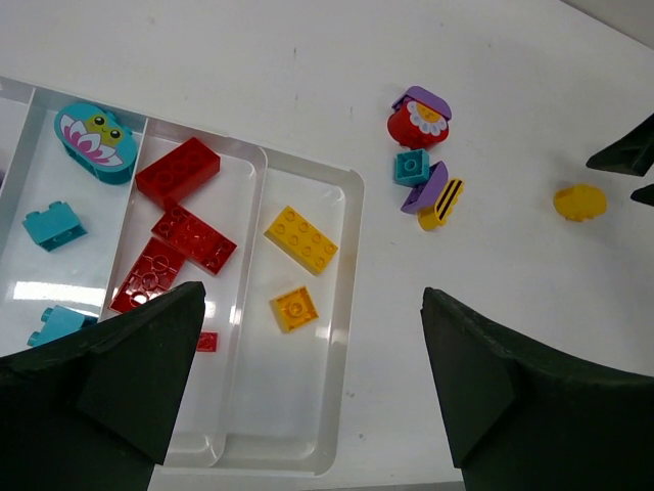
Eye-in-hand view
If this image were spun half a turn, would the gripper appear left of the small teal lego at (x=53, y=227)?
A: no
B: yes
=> B
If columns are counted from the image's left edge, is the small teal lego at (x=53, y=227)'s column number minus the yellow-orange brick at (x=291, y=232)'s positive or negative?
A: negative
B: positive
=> A
